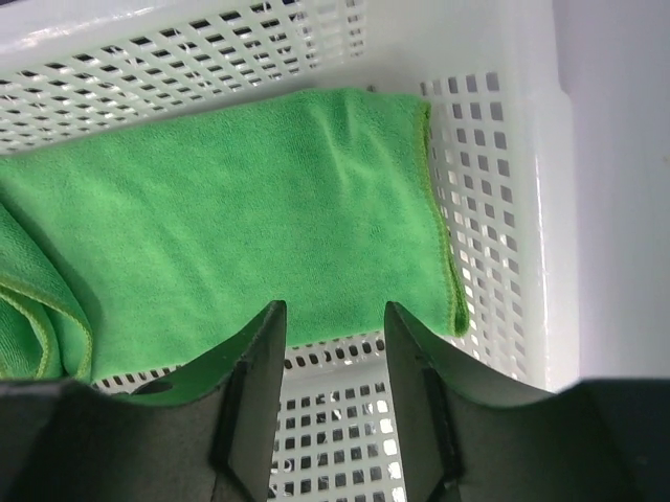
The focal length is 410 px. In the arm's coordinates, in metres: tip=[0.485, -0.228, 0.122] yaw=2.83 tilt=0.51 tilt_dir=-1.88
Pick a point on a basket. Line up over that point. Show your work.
Basket: at (91, 67)
Where the gripper would land: (336, 233)
Error right in the picture: about -0.089 m
Error up in the picture: about 0.084 m
Picture right, in the arm's axes = (cos(yaw), sin(yaw)) = (cos(2.83), sin(2.83)) = (-0.952, 0.307)
Picture up, in the arm's axes = (-sin(yaw), cos(yaw)) = (-0.307, -0.952)
Move = error right * picture right + error up * picture up = -0.089 * (-0.952, 0.307) + 0.084 * (-0.307, -0.952) = (0.059, -0.107) m
New position = tip + move = (0.485, -0.228) + (0.059, -0.107) = (0.544, -0.335) m
Length of the move = sqrt(0.059^2 + (-0.107)^2) = 0.122 m
Already lined up (within 0.02 m)? 0.122 >= 0.02, so no
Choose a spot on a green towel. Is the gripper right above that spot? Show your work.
Green towel: at (150, 235)
Where the gripper would land: (336, 233)
Error right in the picture: about -0.105 m
Error up in the picture: about 0.000 m
Picture right, in the arm's axes = (cos(yaw), sin(yaw)) = (cos(2.83), sin(2.83)) = (-0.952, 0.307)
Picture up, in the arm's axes = (-sin(yaw), cos(yaw)) = (-0.307, -0.952)
Move = error right * picture right + error up * picture up = -0.105 * (-0.952, 0.307) + 0.000 * (-0.307, -0.952) = (0.100, -0.032) m
New position = tip + move = (0.485, -0.228) + (0.100, -0.032) = (0.585, -0.260) m
Length of the move = sqrt(0.100^2 + (-0.032)^2) = 0.105 m
Lined up (within 0.02 m)? 0.105 >= 0.02, so no
